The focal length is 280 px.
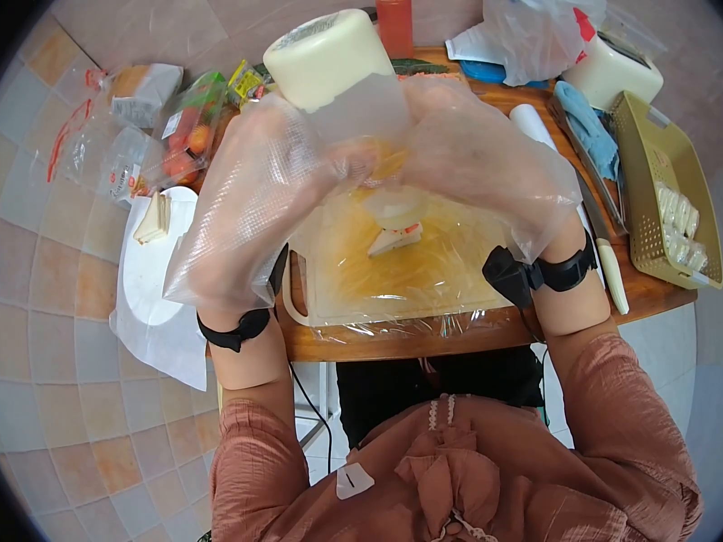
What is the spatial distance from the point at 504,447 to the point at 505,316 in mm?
177

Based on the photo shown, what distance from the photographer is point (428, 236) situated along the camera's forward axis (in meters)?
0.348

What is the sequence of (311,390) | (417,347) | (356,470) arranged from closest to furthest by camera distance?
(356,470) < (417,347) < (311,390)

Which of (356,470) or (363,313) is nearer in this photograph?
(356,470)

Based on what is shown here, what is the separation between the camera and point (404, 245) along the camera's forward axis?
34.8cm

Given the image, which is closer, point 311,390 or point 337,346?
point 337,346

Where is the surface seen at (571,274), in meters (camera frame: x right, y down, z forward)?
(0.160, 0.002, 0.169)

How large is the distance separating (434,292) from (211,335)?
0.253m

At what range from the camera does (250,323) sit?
207 mm

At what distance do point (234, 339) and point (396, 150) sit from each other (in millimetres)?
176

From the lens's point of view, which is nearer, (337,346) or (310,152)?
(310,152)

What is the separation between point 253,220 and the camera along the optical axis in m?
0.133

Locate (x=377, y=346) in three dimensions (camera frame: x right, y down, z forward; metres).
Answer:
(0.020, 0.094, 0.339)

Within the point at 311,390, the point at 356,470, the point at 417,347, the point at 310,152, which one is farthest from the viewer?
the point at 311,390

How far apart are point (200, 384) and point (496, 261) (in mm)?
449

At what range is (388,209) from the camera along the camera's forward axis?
21.6cm

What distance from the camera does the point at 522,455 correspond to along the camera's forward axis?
0.537 ft

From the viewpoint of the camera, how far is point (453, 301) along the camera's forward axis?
0.327 meters

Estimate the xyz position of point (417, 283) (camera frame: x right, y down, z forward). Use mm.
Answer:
(69, 15, 341)

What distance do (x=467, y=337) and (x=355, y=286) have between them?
0.511 ft

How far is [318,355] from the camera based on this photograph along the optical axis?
13.63 inches

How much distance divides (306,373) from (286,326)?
78.9 cm

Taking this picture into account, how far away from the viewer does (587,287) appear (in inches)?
7.53
